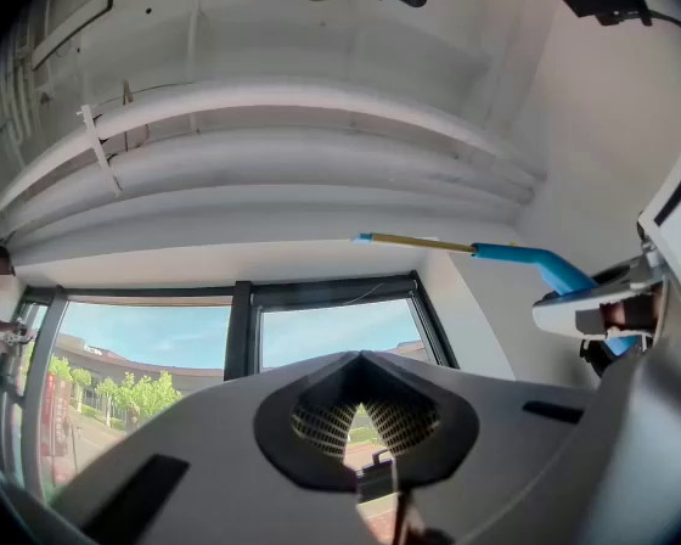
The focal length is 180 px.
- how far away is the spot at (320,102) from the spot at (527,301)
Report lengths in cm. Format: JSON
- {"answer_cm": 118.5}
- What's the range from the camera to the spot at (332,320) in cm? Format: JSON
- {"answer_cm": 97.0}
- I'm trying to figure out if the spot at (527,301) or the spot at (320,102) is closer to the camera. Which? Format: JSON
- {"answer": "spot at (320,102)"}
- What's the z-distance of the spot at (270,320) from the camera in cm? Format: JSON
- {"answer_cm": 91.0}
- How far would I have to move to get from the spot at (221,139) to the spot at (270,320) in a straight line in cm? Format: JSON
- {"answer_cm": 81.9}
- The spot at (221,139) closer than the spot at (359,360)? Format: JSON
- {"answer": false}
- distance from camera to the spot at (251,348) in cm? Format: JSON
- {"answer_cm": 67.0}
